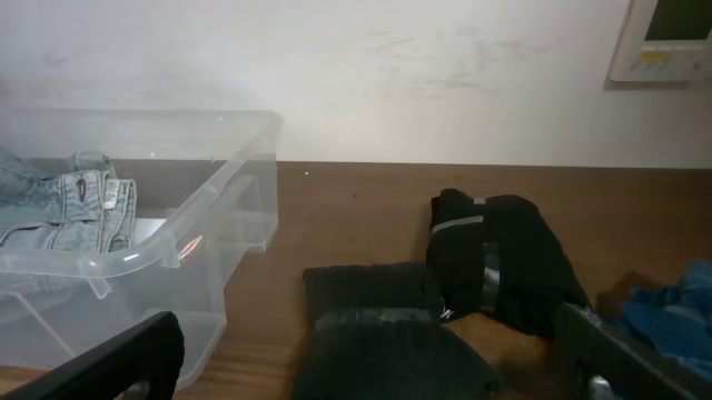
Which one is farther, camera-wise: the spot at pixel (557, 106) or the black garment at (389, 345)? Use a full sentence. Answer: Of the spot at pixel (557, 106) and the black garment at (389, 345), the camera is farther from the spot at pixel (557, 106).
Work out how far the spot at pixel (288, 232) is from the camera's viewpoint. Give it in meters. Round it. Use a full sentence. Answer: The spot at pixel (288, 232) appears at a camera distance of 0.44 meters.
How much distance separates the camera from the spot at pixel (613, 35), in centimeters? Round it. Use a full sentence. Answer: Relative to the camera, the spot at pixel (613, 35) sits at a depth of 50 centimeters.
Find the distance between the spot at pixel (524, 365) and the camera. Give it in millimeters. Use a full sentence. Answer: The camera is separated from the spot at pixel (524, 365) by 279 millimeters.
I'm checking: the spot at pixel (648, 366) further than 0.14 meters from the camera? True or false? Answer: false
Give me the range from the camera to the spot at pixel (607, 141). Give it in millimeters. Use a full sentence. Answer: The range from the camera to the spot at pixel (607, 141) is 576 millimeters.
